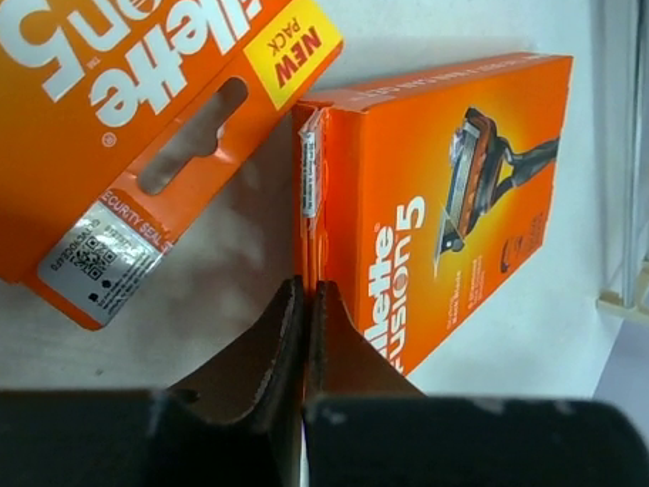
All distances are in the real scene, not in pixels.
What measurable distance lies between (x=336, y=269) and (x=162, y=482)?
0.393 ft

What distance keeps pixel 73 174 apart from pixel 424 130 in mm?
97

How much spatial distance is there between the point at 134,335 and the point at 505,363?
287mm

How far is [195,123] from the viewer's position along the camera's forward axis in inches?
5.73

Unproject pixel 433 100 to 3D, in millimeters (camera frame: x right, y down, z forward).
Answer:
(32, -42, 161)

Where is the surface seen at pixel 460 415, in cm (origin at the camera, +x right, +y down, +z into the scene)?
(0.8, 1.0, 3.2)

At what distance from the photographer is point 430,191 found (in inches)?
6.83

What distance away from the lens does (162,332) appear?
0.16 m

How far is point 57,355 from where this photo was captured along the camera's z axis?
140mm

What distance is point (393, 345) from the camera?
18.1cm

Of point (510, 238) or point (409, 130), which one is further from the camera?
point (510, 238)

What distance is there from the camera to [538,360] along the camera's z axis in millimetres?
427

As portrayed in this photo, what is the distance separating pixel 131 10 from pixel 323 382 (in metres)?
0.08

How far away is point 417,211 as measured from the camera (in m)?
0.17

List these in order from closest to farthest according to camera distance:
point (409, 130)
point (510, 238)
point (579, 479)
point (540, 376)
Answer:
1. point (579, 479)
2. point (409, 130)
3. point (510, 238)
4. point (540, 376)

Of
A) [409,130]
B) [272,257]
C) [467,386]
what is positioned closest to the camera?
[409,130]

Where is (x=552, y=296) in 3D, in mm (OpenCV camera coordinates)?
(168, 39, 409)

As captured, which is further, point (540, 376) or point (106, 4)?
point (540, 376)

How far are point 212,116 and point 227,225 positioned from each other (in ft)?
0.12

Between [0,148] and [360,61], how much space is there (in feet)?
0.41

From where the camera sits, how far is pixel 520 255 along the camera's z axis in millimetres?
265

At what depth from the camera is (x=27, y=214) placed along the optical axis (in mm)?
101
